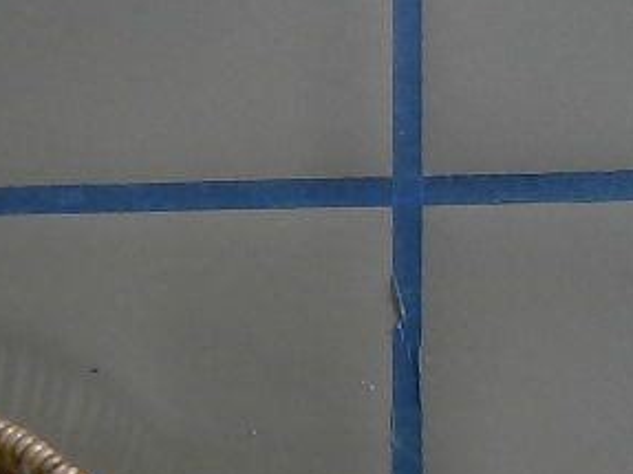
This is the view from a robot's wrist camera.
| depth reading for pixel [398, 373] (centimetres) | 33.8 |
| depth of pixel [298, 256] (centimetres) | 34.8 |
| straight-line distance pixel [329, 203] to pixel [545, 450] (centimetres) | 10.8 |
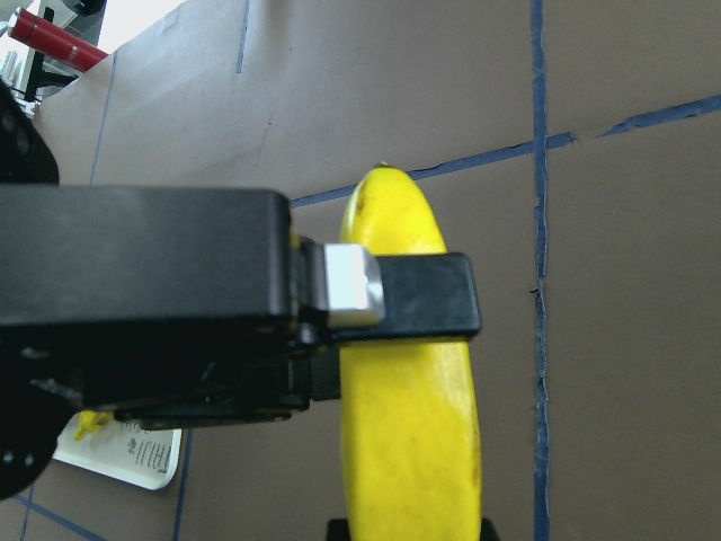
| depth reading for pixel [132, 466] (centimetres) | 64.0 |
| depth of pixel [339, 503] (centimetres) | 43.6 |
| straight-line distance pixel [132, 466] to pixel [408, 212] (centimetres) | 63.6 |
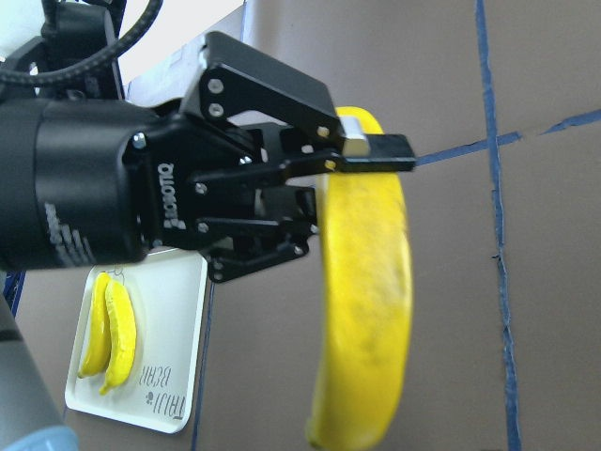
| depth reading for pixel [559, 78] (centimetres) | 39.0 |
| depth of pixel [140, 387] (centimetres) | 67.8 |
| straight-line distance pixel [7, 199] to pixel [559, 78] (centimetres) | 42.8 |
